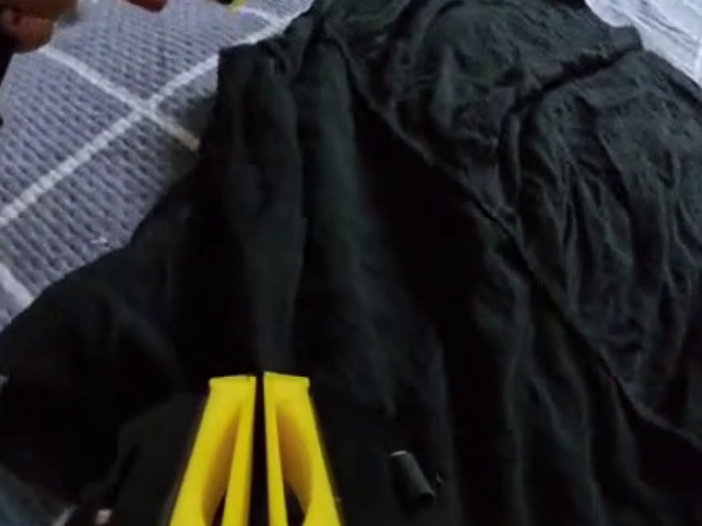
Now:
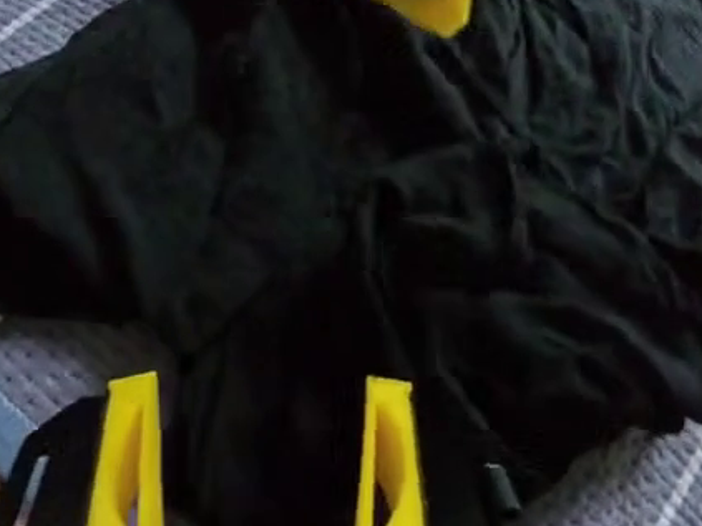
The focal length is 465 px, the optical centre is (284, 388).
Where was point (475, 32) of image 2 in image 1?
[537, 219]
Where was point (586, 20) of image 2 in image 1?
[626, 183]
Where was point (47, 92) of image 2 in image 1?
[134, 286]
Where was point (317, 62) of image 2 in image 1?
[395, 257]
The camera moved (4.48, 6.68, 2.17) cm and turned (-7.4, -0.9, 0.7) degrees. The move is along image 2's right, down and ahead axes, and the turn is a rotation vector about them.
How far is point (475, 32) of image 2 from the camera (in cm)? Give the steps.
Match in image 1: (537, 219)
Lens distortion: too large to triangulate
Estimated depth ≈ 19.9 cm
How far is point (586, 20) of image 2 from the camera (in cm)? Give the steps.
Match in image 1: (626, 183)
Lens distortion: too large to triangulate
Estimated depth ≈ 21.5 cm
